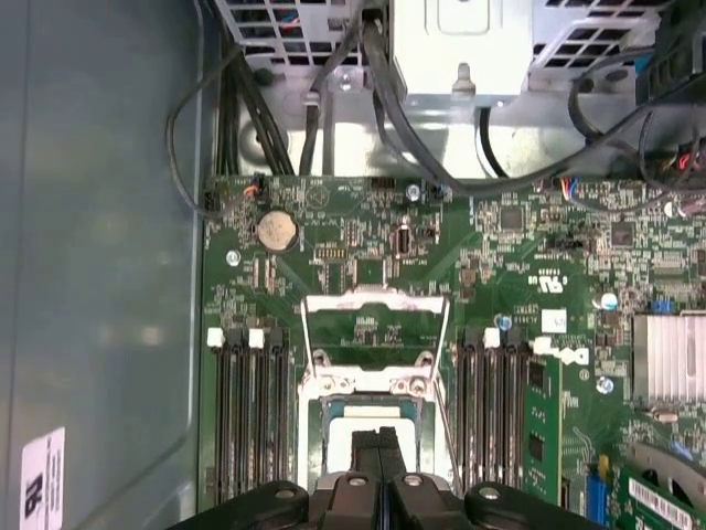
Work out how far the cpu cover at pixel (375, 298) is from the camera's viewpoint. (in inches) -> 8.8 inches
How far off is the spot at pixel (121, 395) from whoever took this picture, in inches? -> 6.3 inches
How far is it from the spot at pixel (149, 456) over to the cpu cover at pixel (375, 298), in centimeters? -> 12.3 centimeters
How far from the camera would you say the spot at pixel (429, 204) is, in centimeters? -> 23.1 centimeters
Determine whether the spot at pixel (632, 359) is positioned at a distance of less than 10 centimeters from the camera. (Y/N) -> N
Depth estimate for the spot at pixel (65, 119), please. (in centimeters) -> 12.6 centimeters
